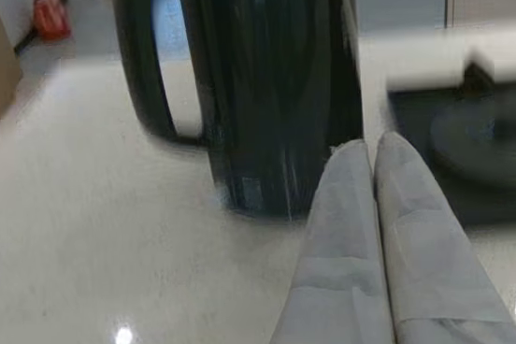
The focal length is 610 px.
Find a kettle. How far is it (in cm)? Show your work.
Pixel: (267, 55)
Edge pixels: (124, 72), (357, 59)
Size in pixels = sqrt((357 - 124)^2 + (72 - 59)^2) = 233 px
Actual size: about 17.3 cm
Depth = focal length * actual size / size in pixels = 610 * 17.3 / 233 = 45.3 cm
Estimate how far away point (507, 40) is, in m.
0.777
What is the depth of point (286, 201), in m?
0.498
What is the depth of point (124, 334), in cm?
42.7
